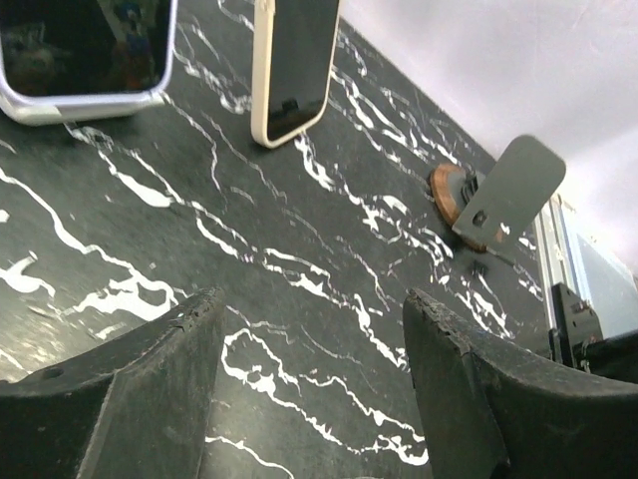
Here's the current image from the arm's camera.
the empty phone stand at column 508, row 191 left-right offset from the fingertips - Right: 16 centimetres.
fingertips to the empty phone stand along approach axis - 19 centimetres.
